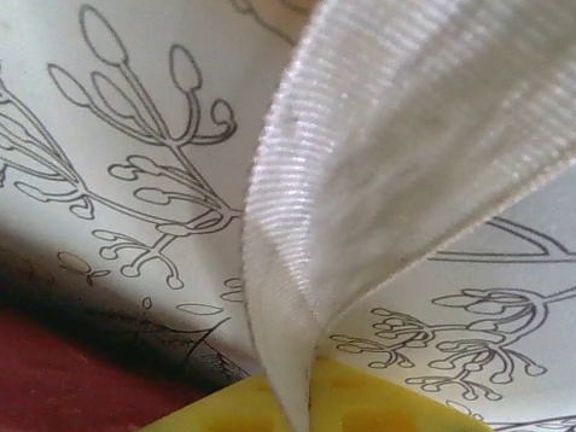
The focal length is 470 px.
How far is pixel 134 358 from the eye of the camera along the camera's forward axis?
129mm

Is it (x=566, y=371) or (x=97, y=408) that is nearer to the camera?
(x=566, y=371)

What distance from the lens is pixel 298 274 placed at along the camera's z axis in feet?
0.202

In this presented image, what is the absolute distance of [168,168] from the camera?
58mm

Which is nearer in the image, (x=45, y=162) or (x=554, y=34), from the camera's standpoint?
(x=554, y=34)

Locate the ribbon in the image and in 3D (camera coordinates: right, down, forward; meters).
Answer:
(396, 132), at (0.010, -0.008, 0.043)

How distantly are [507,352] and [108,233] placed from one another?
0.209ft

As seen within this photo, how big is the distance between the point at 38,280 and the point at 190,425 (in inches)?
2.34

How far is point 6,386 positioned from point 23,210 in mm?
30

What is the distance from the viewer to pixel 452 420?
0.066 m

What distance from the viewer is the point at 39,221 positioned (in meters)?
0.082

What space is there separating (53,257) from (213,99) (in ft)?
0.207

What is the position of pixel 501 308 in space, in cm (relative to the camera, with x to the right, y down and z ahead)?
(2.7, 1.2, 5.8)

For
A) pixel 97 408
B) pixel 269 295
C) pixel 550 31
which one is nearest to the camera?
pixel 550 31

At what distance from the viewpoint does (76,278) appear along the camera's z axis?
0.321 ft

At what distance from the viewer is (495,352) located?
0.068m

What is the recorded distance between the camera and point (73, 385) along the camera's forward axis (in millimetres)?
88

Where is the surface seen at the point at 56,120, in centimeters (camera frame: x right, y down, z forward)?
(-2.8, -1.2, 5.8)
